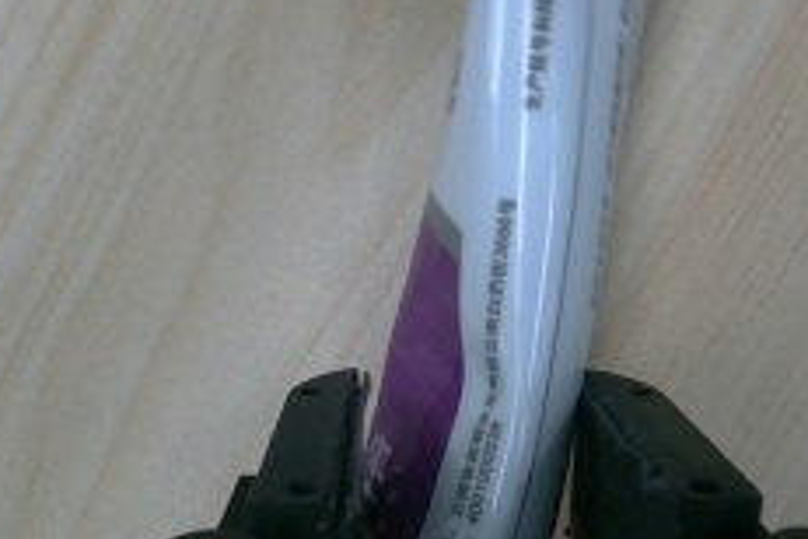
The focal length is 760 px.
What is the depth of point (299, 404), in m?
0.09
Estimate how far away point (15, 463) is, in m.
0.14
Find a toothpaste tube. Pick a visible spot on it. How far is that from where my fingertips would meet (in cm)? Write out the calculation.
Where the fingertips would meet: at (474, 428), depth ≈ 11.4 cm
Toothpaste tube: at (487, 344), depth ≈ 9.1 cm
Ahead = object depth - fingertip depth = 9.1 - 11.4 = -2.3 cm
Right of the fingertips ≈ 0.0 cm
Down from the fingertips ≈ -1.2 cm
Total distance = sqrt(ahead^2 + right^2 + down^2) = sqrt((-2.3)^2 + 0.0^2 + (-1.2)^2) = 2.6 cm
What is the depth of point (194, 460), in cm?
13.1
